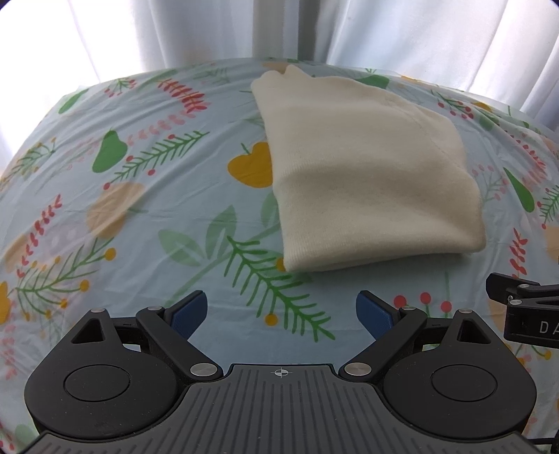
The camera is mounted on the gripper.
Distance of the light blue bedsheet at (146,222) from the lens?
Roughly 9.3 inches

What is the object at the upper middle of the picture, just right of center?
It is a folded piece of plain cream cloth, possibly a garment.

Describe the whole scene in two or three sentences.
A folded piece of cream fabric lies on a pale blue-grey sheet printed with leaves, sprigs and orange dots. Black gripper parts reach in along the bottom of the picture, and a bright white surface shows behind the sheet at the top.

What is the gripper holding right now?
Nothing, it's empty.

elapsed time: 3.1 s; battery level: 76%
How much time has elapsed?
3.1 s

